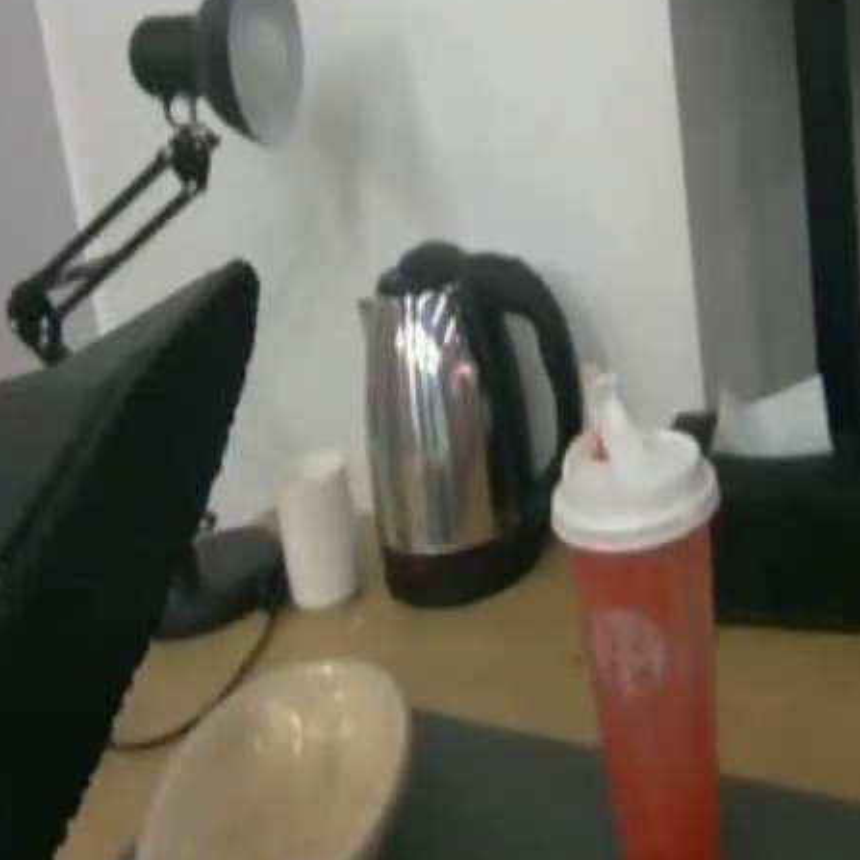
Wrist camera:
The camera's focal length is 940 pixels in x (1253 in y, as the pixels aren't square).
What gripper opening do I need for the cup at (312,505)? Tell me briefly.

I'd estimate 67 mm.

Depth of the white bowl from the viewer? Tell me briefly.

I'd say 597 mm.

